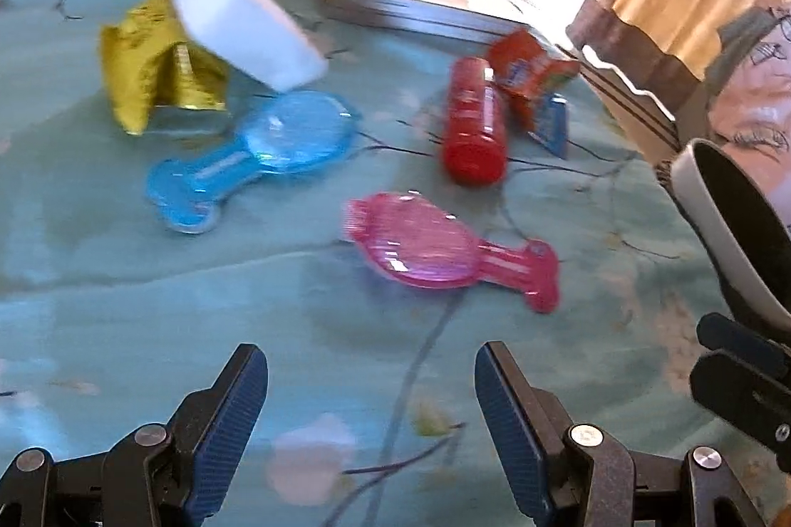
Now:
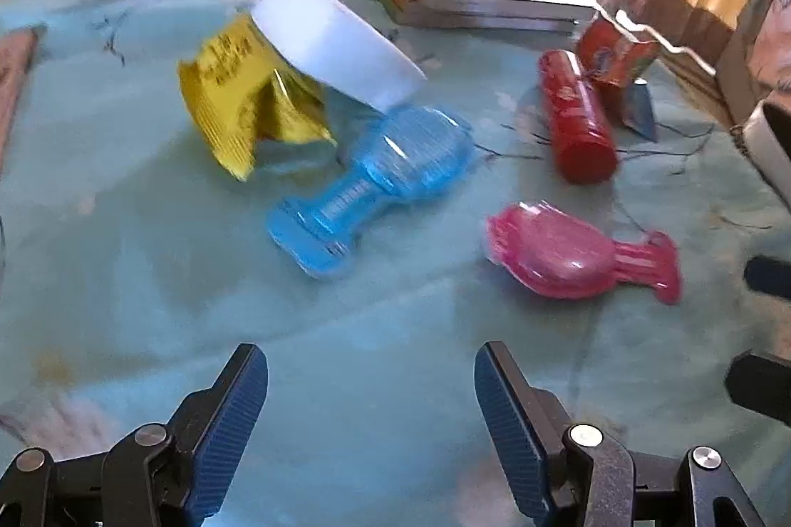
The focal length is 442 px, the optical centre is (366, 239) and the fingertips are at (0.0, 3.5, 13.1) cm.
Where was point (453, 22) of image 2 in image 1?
[378, 21]
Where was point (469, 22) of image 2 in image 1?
[393, 22]
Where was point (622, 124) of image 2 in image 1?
[528, 136]
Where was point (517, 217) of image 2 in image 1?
[381, 204]
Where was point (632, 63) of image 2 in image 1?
[547, 78]
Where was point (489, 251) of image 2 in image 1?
[345, 231]
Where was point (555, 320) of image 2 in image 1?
[404, 307]
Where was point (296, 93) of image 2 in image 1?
[198, 66]
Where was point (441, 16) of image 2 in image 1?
[367, 14]
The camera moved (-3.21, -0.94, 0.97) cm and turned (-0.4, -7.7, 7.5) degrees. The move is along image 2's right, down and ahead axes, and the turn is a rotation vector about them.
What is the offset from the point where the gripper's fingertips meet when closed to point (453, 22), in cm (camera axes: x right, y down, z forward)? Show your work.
Match in image 1: (378, 21)
Lens distortion: too large to triangulate
Depth by eye ≈ 26.2 cm
Right of the camera ≈ 5.7 cm
Down from the camera ≈ -14.3 cm
Offset = (right, down, depth) - fingertips = (5.7, -14.3, 26.2) - (0.0, 3.5, 13.1) = (5.7, -17.8, 13.1) cm
Would the fingertips close on that exact spot? no
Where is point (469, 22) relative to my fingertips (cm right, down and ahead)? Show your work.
Match in image 1: (393, 22)
Lens distortion: too large to triangulate
Depth by eye ≈ 26.4 cm
Right of the camera ≈ 6.9 cm
Down from the camera ≈ -14.5 cm
Offset = (right, down, depth) - fingertips = (6.9, -14.5, 26.4) - (0.0, 3.5, 13.1) = (6.9, -18.0, 13.3) cm
Would the fingertips close on that exact spot? no
